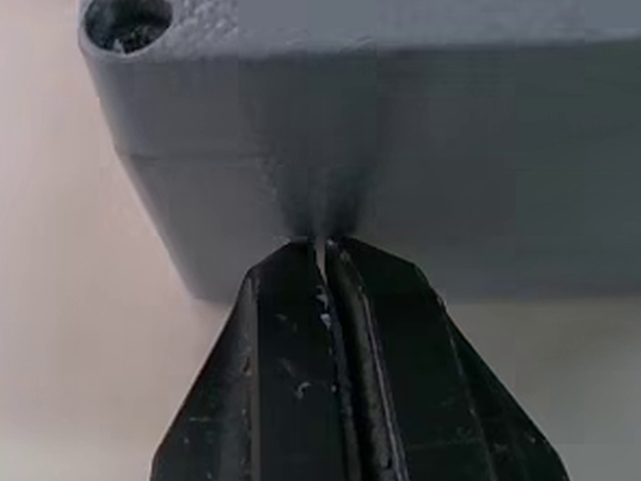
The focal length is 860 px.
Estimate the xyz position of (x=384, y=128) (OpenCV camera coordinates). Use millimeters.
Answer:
(5, -10, 74)

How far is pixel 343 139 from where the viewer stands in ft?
0.25

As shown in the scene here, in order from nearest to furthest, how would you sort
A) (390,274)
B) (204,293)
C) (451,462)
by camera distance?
(451,462)
(390,274)
(204,293)

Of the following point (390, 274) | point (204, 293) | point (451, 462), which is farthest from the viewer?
point (204, 293)

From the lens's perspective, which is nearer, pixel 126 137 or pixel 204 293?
pixel 126 137

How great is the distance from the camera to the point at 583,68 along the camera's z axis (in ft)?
0.23

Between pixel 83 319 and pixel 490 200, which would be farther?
pixel 83 319

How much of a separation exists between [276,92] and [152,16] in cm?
1.2

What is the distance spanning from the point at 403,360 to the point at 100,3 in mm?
38

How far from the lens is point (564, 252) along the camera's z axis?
3.70 inches

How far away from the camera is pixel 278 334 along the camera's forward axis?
0.07 meters

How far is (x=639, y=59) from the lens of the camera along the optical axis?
0.222ft

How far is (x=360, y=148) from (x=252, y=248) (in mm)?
22

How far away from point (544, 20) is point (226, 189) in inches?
1.27

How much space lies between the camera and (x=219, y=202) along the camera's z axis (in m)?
0.08

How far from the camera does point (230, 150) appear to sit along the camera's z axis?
76 millimetres

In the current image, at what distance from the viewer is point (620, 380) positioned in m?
0.10

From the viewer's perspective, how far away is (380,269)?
0.09 m

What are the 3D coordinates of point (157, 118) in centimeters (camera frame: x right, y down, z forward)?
(-1.4, -1.0, 7.1)

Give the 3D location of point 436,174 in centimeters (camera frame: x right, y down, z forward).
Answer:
(1.0, -0.6, 7.9)

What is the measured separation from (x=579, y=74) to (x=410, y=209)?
0.071 feet
